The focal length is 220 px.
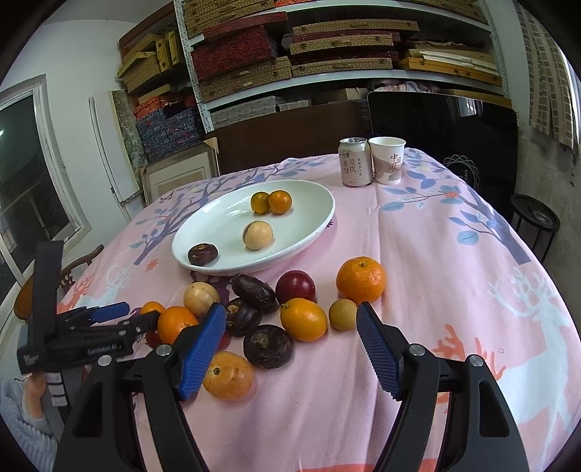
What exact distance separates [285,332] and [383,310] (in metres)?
0.092

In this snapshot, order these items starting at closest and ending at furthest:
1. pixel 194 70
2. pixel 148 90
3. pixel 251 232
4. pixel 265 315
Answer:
pixel 265 315
pixel 251 232
pixel 194 70
pixel 148 90

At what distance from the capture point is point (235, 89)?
3.176ft

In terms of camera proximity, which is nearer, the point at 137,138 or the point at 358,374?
the point at 358,374

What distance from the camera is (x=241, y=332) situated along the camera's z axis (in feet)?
0.649

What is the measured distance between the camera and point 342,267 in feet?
0.671

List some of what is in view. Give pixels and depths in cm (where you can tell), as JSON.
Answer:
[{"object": "tabletop", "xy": [454, 290], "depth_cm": 17.5}, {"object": "paper cup", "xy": [387, 161], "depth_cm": 36.3}, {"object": "pale round fruit", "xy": [258, 235], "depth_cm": 29.1}, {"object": "white oval plate", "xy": [309, 232]}, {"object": "dark brown fruit", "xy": [203, 254], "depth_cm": 27.5}]

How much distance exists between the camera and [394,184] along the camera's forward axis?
0.384 meters

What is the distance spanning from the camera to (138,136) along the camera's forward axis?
1.228 m

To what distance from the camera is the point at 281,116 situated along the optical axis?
1.042 meters

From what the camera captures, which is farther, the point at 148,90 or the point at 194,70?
the point at 148,90

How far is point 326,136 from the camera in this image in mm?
1059

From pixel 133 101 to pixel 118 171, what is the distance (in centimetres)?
57.8

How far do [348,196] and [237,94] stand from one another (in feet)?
3.452

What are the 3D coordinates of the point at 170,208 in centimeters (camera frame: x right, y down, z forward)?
(-34.2, -11.1, 55.6)

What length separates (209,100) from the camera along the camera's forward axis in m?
1.018

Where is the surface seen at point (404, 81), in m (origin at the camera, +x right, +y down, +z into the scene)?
(0.616, -0.915, 0.855)

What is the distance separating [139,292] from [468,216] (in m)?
0.509
